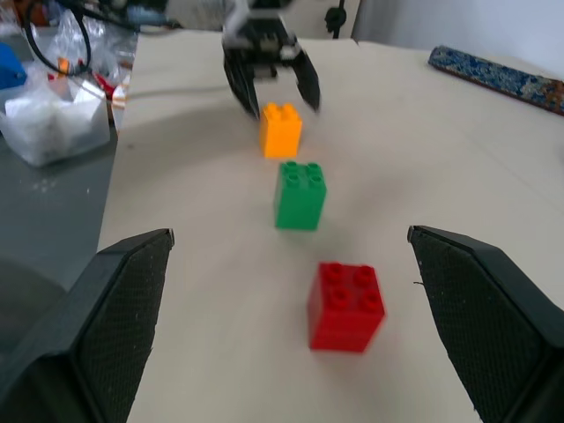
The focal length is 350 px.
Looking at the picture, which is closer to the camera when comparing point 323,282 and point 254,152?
point 323,282

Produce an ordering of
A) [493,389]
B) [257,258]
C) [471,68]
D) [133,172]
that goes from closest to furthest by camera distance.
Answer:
[493,389], [257,258], [133,172], [471,68]

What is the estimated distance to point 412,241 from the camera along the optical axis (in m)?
0.106

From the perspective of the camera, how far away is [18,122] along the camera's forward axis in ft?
3.310

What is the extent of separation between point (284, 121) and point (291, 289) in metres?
0.158

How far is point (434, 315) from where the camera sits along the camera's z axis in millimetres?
89

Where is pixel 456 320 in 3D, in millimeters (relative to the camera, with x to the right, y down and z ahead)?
(41, 25, 79)

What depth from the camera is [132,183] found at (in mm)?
266

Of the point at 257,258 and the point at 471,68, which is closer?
the point at 257,258

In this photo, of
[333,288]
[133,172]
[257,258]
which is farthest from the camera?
[133,172]

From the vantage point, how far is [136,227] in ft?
0.755

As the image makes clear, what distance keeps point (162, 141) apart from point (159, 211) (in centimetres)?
9.8

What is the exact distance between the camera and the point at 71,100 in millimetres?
1116

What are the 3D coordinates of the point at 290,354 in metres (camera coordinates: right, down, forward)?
(0.007, 0.072, 0.172)

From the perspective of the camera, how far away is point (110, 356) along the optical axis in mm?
63

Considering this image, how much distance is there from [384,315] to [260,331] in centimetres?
6.3

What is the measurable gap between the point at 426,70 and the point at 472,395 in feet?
2.138

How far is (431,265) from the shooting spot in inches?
3.63

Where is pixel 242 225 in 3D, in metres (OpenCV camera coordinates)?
(-0.023, 0.011, 0.244)

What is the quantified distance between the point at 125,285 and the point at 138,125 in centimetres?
30.0

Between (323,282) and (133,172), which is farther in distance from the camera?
(133,172)

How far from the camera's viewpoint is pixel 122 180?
0.268 metres

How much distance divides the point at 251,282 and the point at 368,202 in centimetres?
12.6
